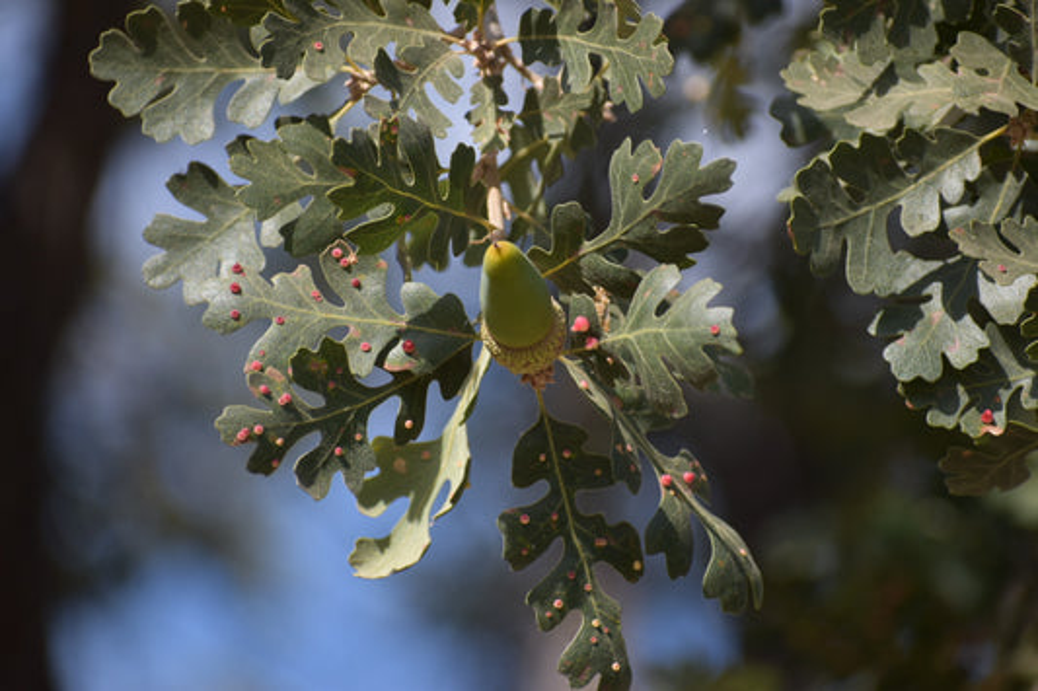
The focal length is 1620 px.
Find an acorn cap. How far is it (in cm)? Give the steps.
Pixel: (534, 353)
Endpoints: (501, 363), (565, 337)
Size in pixels = √((565 - 501)² + (363 - 337)²) = 69 px
True size ≈ 1.3 cm
Depth = focal length × true size / size in pixels = 1620 × 1.3 / 69 = 30.5 cm
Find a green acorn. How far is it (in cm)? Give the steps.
Pixel: (520, 314)
Endpoints: (497, 242), (542, 386)
Size in pixels = √((542 - 497)² + (386 - 242)²) = 151 px
True size ≈ 2.7 cm
Depth = focal length × true size / size in pixels = 1620 × 2.7 / 151 = 29.0 cm
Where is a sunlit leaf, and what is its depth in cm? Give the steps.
Pixel: (415, 487)
Endpoints: (365, 577), (489, 357)
Size in pixels = √((489 - 365)² + (577 - 357)²) = 253 px
True size ≈ 4.9 cm
Depth = focal length × true size / size in pixels = 1620 × 4.9 / 253 = 31.4 cm
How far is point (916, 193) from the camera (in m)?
0.313
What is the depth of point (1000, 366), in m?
0.315
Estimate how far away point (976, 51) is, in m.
0.304
